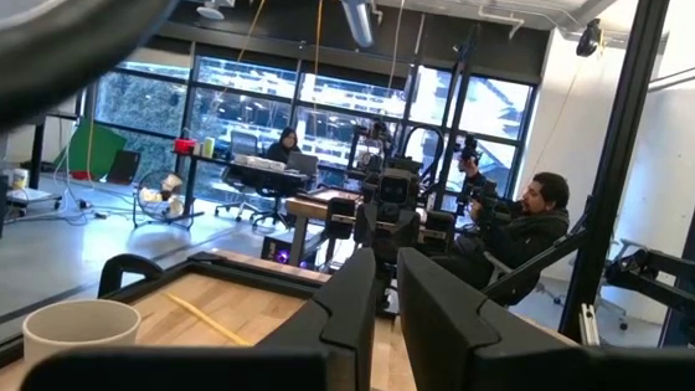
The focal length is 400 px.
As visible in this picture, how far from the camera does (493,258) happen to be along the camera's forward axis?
7.441ft

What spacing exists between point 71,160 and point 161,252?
7.527 feet

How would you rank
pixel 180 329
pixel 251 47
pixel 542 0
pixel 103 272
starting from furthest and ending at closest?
pixel 251 47 → pixel 542 0 → pixel 103 272 → pixel 180 329

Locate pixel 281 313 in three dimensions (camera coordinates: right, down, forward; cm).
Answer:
(-11.4, 20.3, 69.0)

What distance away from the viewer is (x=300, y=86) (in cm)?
457.3

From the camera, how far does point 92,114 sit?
15.749ft

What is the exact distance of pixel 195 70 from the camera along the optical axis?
4.770 m

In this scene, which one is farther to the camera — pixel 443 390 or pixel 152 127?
pixel 152 127

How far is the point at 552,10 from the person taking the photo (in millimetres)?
3724

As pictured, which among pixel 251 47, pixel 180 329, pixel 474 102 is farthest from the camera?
pixel 251 47

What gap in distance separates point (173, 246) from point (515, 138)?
3.530 metres

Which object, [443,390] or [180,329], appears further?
[180,329]

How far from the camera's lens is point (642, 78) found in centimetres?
64.9

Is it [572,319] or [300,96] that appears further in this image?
[300,96]

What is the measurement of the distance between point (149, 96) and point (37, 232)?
211.9cm

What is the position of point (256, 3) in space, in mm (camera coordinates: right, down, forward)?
(-1043, -2198, 4599)

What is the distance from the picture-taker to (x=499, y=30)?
13.589 ft

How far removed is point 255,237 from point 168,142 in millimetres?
1625

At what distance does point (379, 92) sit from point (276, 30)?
1.385m

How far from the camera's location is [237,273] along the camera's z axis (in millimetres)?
799

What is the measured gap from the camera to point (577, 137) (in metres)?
3.828

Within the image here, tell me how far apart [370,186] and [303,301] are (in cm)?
27.9

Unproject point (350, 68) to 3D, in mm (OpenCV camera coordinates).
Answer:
(35, -1405, 4473)
